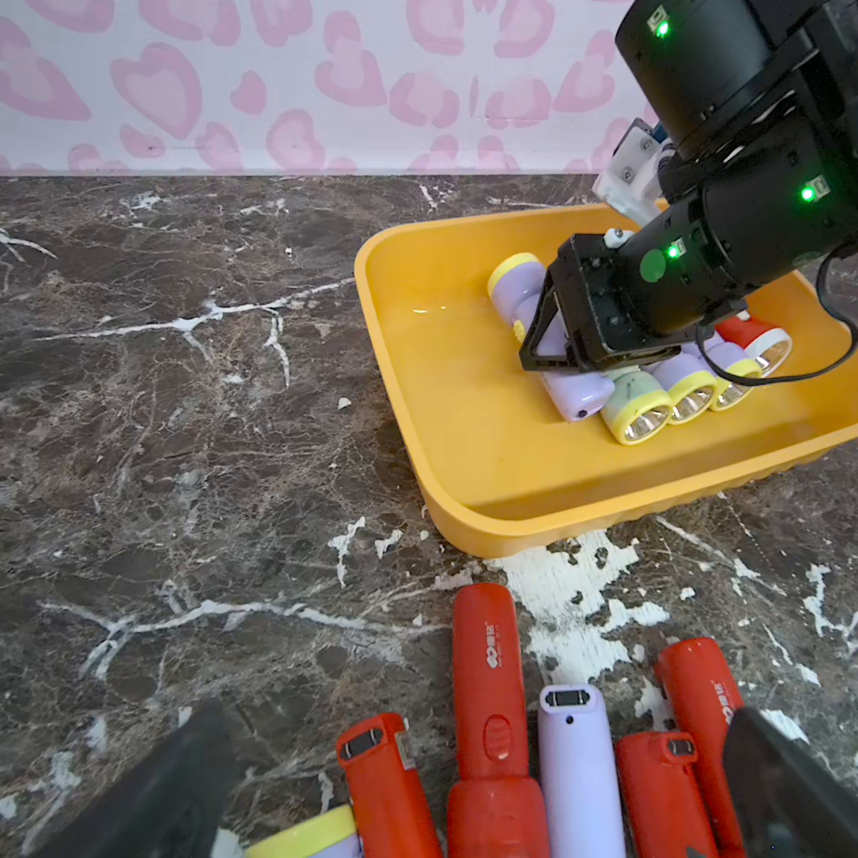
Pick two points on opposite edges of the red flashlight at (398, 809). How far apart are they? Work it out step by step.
True span ≈ 3.1 cm
Opposite edges: (356, 821), (427, 802)
Apparent span = sqrt((427 - 356)^2 + (821 - 802)^2) = 73 px
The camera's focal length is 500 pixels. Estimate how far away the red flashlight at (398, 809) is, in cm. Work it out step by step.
Distance = focal length * true span / apparent span = 500 * 3.1 / 73 = 21.2 cm
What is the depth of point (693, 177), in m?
0.227
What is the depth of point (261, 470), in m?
0.334
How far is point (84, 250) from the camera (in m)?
0.421
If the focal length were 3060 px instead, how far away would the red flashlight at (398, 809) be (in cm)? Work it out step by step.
Distance = focal length * true span / apparent span = 3060 * 3.1 / 73 = 129.9 cm
